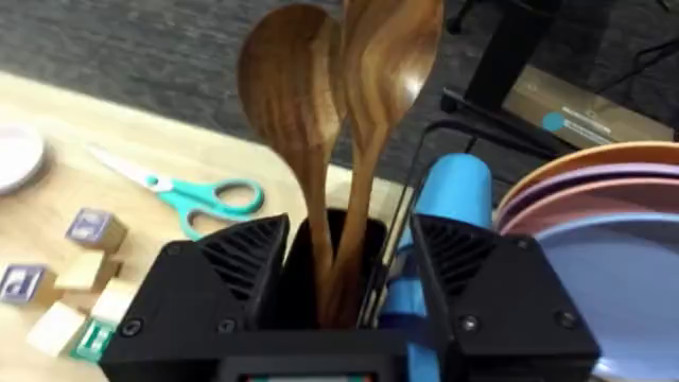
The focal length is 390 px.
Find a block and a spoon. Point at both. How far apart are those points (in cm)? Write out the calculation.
Block: pixel (98, 231), depth ≈ 33.1 cm
Spoon: pixel (289, 84), depth ≈ 19.7 cm
Gap across the image ≈ 20.4 cm
Depth gap = 33.1 - 19.7 = 13.4 cm
Straight-line distance = sqrt(gap across the image^2 + depth gap^2) = sqrt(20.4^2 + 13.4^2) = 24.4 cm
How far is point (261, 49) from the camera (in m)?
0.191
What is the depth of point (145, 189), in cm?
39.1
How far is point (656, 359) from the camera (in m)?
0.294
